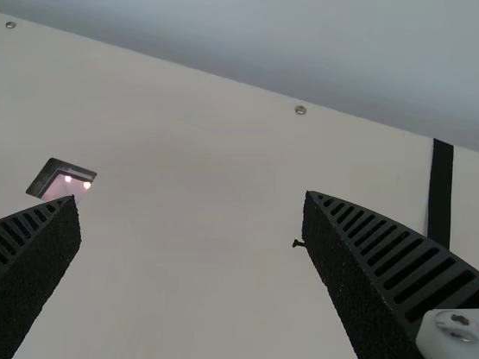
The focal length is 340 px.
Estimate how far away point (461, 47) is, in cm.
37.5
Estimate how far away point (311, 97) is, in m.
0.490
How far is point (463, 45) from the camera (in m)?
0.373
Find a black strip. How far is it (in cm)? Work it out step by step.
Location: (442, 154)
Endpoints: (429, 193), (451, 194)
Apparent span = sqrt((451 - 429)^2 + (194 - 193)^2) = 22 px
Actual span ≈ 2.5 cm
Depth = focal length * actual span / apparent span = 340 * 2.5 / 22 = 38.6 cm
